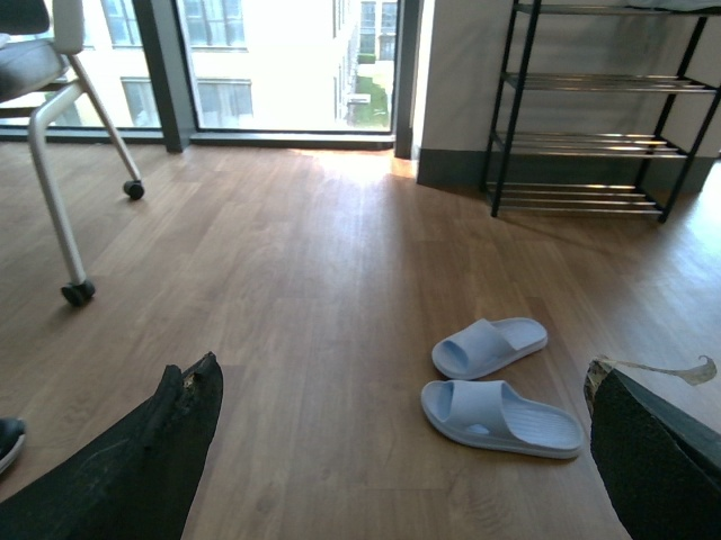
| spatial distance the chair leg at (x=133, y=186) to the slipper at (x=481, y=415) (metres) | 1.19 |
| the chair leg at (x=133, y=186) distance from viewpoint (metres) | 1.33 |
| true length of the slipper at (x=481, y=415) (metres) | 0.23 |
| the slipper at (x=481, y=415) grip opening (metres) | 0.10 |
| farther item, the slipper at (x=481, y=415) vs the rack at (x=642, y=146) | rack |
